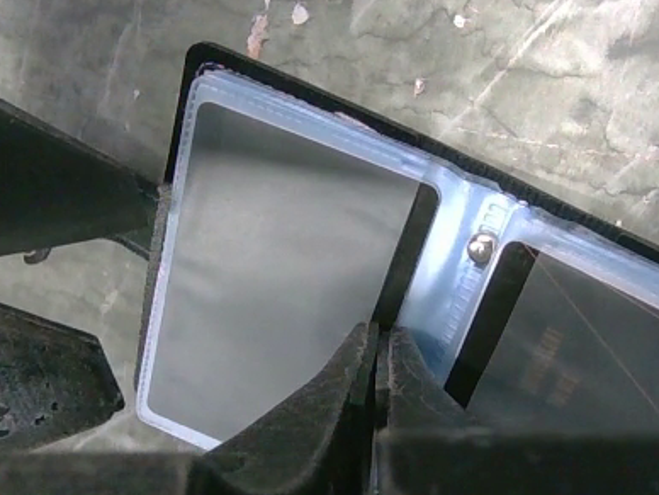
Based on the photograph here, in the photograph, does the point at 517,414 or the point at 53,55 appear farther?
the point at 53,55

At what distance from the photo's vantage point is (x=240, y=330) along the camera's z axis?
16.1 cm

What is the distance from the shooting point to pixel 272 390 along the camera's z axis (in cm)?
16.3

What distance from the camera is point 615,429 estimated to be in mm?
122

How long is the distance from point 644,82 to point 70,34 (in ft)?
0.459

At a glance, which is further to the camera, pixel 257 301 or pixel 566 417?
pixel 257 301

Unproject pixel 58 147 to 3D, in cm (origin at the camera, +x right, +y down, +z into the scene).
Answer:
(-5.4, -2.0, 14.1)

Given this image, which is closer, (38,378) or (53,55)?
(38,378)

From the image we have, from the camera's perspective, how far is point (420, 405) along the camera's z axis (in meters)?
0.094

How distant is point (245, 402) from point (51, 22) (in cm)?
10.9

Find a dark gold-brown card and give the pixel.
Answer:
[634,347]

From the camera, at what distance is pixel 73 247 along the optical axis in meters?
0.203

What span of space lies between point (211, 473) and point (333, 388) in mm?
67

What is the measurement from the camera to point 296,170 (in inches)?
5.62

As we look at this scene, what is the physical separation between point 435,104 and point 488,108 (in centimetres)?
1.1

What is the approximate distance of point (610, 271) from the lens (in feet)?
0.381

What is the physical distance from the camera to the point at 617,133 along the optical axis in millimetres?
116

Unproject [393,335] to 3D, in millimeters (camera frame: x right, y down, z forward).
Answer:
(13, 18, 134)
